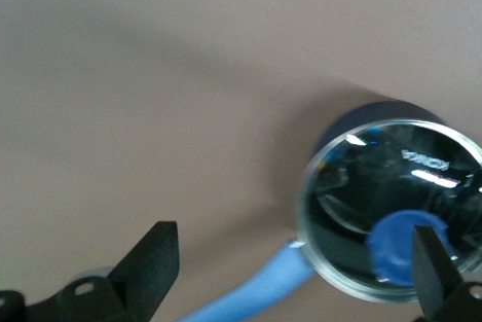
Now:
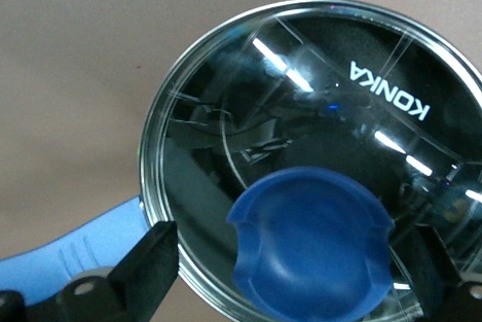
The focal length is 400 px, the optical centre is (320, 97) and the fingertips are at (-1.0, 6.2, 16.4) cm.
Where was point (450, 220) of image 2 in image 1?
[471, 210]
